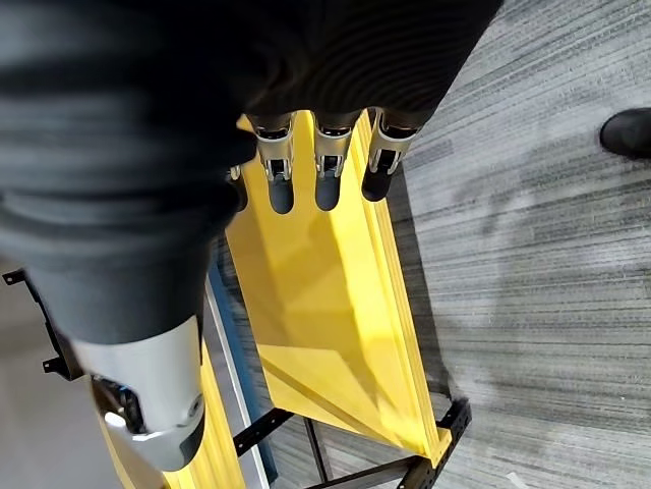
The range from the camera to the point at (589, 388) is 48.4 cm.
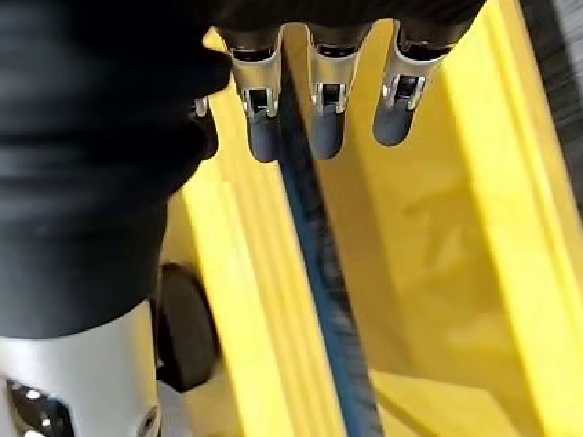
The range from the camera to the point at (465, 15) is 9.3 cm.
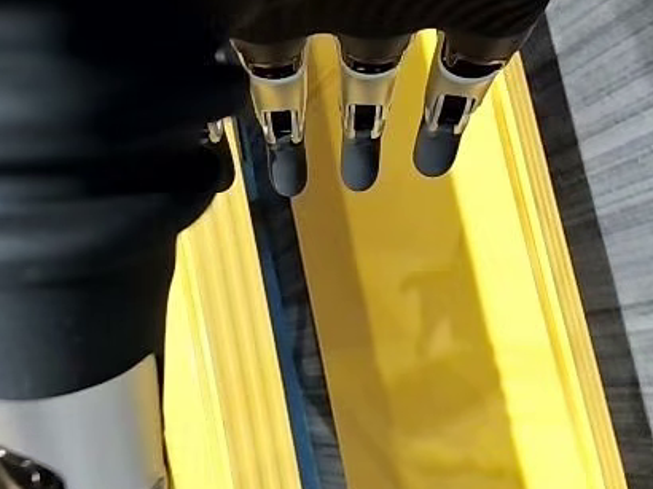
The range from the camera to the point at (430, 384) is 54.8 cm.
